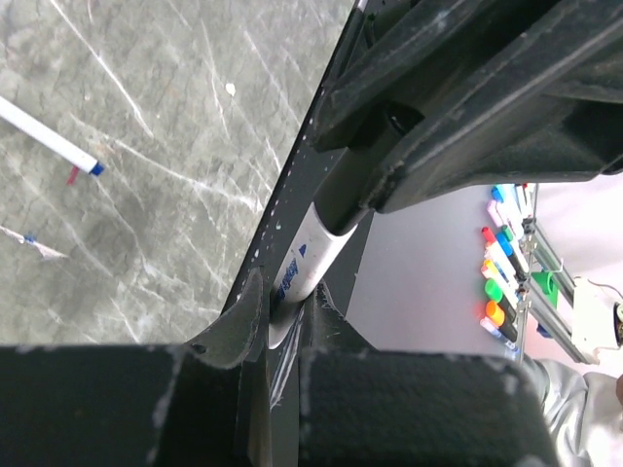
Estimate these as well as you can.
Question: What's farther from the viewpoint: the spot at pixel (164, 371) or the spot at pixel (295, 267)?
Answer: The spot at pixel (295, 267)

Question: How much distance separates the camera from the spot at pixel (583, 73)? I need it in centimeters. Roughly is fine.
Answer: 7 centimetres

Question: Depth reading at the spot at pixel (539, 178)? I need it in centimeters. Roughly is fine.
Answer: 9 centimetres

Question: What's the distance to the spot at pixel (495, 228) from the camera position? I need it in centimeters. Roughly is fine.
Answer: 61 centimetres

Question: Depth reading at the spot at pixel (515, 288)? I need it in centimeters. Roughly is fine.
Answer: 63 centimetres

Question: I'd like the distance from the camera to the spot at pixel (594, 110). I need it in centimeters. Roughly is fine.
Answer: 9 centimetres

